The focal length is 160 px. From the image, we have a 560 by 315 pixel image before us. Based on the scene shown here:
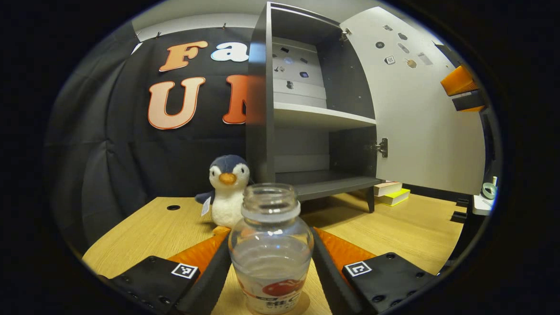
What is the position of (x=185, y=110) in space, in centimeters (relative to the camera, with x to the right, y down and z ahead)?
(-43.6, -25.6, 58.0)

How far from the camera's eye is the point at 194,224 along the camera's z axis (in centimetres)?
36.6

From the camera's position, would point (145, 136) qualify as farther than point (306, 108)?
Yes

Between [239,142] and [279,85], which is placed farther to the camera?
[239,142]

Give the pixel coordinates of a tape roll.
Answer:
(489, 190)

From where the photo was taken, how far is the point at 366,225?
34.9 centimetres

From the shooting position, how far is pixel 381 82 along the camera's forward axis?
0.34 m

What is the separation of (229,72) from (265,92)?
557mm

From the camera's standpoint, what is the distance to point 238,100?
0.65 m

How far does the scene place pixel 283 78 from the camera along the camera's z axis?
57.7cm

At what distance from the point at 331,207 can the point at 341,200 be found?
0.319 feet

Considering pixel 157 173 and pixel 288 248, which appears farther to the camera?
pixel 157 173

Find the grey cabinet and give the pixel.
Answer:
(259, 108)

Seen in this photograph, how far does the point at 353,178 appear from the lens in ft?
1.39

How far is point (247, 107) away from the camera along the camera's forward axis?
54.5 centimetres

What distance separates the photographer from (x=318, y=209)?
0.50 m

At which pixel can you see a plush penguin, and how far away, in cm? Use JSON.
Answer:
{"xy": [227, 194], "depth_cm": 34.2}

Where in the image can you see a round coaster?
(299, 310)

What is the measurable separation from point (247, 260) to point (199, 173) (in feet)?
2.11

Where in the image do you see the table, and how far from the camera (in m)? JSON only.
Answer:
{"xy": [156, 227], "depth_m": 0.287}

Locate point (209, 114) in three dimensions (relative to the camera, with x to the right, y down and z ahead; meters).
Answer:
(-0.319, -0.228, 0.616)

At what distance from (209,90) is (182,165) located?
0.43 meters
